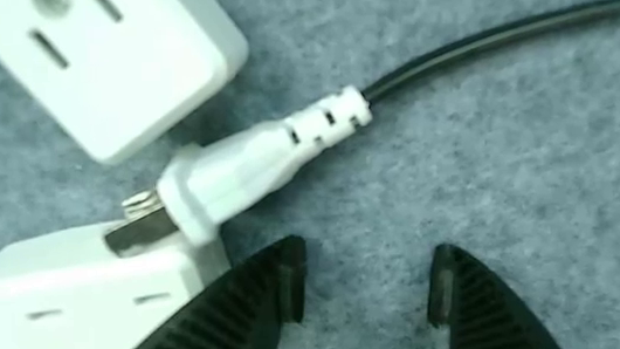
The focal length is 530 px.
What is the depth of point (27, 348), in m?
0.106
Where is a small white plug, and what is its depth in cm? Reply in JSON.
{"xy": [209, 184], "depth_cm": 9.0}
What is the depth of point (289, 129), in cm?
9.4
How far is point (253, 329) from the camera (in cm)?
9.2
